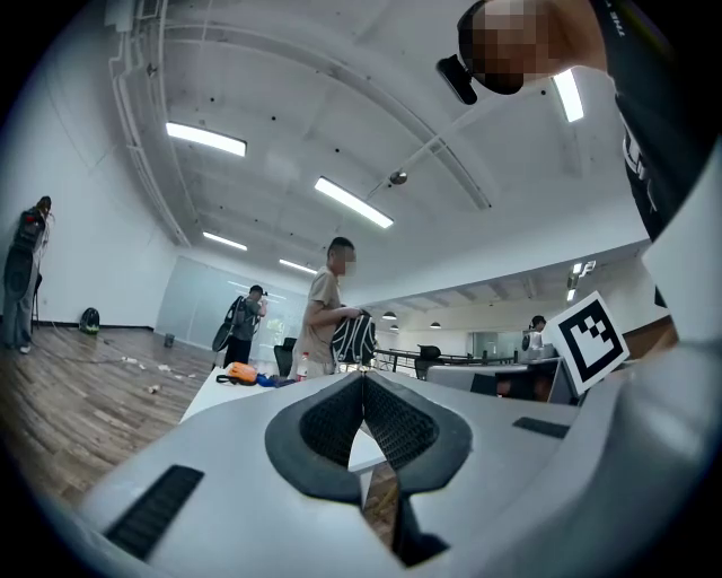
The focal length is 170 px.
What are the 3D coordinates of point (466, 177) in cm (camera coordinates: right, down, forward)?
(161.9, -174.5, 216.4)

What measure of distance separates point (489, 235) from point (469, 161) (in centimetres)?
119.2

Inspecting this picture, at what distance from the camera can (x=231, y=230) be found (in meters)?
4.601

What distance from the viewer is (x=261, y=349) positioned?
4.817 m

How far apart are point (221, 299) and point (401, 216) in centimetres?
561.4

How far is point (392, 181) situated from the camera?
183.4 centimetres

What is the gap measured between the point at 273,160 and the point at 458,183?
3.263 meters

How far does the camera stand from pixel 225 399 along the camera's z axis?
52.2 cm

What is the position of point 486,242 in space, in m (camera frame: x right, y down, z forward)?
(2.003, -0.757, 2.371)

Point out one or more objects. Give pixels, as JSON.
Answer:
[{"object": "table", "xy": [244, 395]}]

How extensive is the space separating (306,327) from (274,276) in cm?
519.7

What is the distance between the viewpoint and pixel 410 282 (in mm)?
3631

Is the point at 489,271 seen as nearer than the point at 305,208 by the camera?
Yes

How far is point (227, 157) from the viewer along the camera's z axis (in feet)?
7.635

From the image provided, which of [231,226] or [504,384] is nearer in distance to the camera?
[504,384]

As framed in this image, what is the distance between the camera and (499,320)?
213.39 inches

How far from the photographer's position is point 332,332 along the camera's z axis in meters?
1.291

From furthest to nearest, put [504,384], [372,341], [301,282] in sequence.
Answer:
[301,282], [372,341], [504,384]
